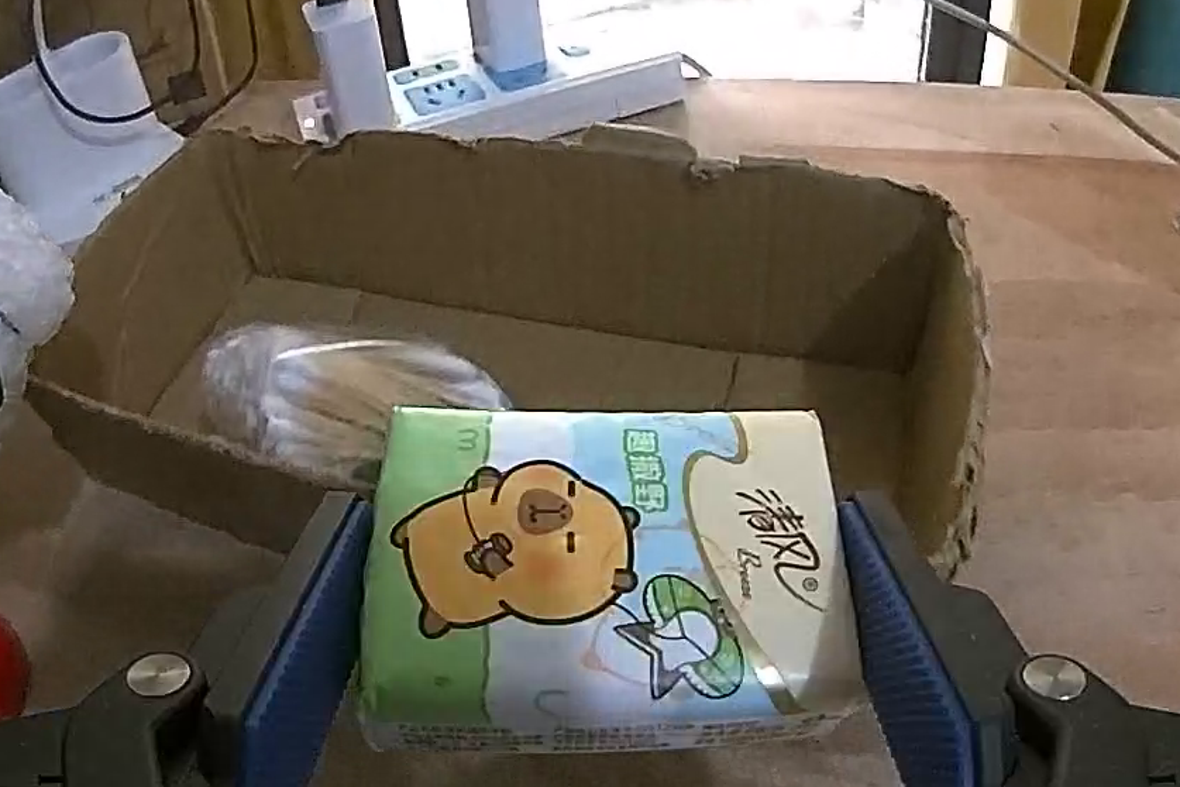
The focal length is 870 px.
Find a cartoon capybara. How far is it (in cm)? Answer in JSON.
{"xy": [533, 539], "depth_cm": 10.6}
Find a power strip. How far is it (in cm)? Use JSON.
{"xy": [588, 88], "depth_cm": 40.9}
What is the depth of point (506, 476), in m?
0.113
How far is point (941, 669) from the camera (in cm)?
7.6
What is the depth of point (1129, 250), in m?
0.309
